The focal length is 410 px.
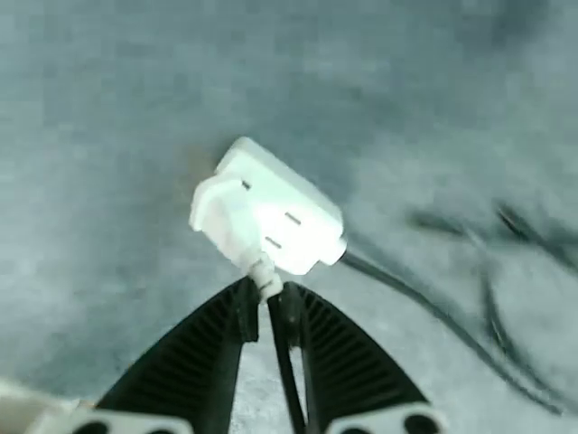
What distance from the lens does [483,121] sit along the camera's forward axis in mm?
139

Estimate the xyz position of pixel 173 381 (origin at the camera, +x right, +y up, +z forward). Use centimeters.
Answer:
(-2.7, -3.5, 8.7)

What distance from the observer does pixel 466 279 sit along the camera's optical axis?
16.9 cm

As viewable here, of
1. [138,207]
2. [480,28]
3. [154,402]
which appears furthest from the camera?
[138,207]

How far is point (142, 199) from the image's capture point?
157 millimetres

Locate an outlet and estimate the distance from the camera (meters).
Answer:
(302,222), 0.135 meters

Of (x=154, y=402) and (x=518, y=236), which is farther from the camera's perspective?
(x=518, y=236)

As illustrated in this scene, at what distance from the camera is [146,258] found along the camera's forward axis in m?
0.17

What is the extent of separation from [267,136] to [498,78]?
79mm

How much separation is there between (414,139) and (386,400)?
0.300ft

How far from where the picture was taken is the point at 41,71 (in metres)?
0.14

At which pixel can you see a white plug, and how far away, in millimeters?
(224, 214), 130 millimeters

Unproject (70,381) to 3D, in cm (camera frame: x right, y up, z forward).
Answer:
(-11.1, -8.0, 19.9)

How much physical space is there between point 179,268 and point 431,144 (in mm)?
111

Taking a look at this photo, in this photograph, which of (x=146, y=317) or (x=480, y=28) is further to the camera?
(x=146, y=317)

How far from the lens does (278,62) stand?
0.13 metres

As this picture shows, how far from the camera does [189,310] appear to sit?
7.08 inches

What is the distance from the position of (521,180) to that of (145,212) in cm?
14.2

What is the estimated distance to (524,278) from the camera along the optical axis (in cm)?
16.8
